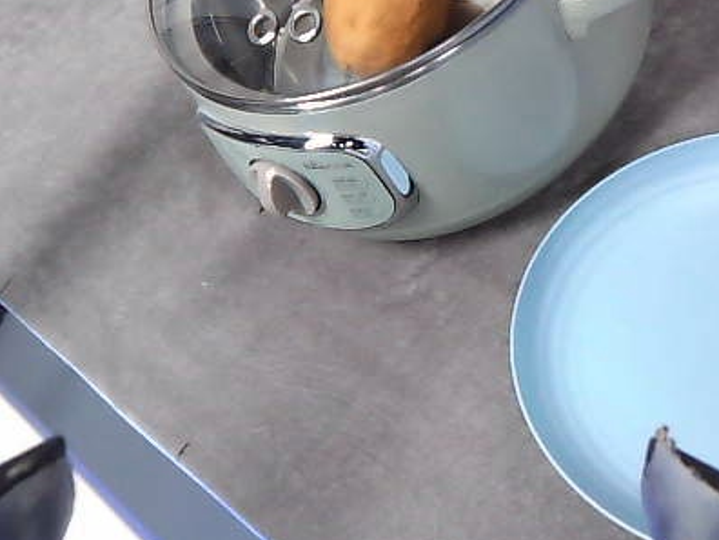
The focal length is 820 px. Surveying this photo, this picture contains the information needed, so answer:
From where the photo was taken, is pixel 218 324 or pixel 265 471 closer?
pixel 265 471

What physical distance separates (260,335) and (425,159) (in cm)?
16.5

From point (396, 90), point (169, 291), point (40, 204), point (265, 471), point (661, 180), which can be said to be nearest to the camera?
point (396, 90)

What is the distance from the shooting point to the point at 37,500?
11.4 cm

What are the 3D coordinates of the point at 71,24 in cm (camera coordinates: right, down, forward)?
(-24.7, -21.1, 71.7)

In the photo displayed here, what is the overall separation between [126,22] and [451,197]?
1.327 feet

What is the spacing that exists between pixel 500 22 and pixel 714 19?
0.184 m

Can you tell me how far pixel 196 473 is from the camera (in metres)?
0.458

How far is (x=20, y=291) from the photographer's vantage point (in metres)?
0.587

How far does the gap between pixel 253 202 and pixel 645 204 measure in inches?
9.71

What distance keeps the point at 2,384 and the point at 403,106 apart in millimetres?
383

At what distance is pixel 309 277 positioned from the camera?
0.489m

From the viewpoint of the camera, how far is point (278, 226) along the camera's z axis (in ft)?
1.696

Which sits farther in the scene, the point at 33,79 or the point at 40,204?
the point at 33,79

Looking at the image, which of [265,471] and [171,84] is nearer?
[265,471]

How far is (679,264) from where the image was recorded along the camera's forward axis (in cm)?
39.3

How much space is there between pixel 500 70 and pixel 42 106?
0.460m

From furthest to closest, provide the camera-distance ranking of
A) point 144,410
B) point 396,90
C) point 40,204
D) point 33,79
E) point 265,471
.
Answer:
1. point 33,79
2. point 40,204
3. point 144,410
4. point 265,471
5. point 396,90

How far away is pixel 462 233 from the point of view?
1.504 feet

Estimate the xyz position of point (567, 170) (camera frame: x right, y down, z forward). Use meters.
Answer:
(0.113, -0.054, 0.449)

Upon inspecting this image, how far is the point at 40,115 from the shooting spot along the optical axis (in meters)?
0.674

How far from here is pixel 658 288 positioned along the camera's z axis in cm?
39.2

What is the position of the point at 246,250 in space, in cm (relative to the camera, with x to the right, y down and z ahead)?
(-7.2, -1.3, 51.8)
